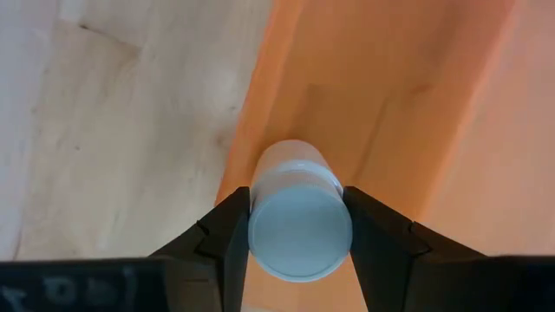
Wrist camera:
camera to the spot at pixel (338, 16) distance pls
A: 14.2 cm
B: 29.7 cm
A
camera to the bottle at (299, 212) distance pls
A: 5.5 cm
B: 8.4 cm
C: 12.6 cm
B
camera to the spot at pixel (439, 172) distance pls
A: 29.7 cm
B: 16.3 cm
B
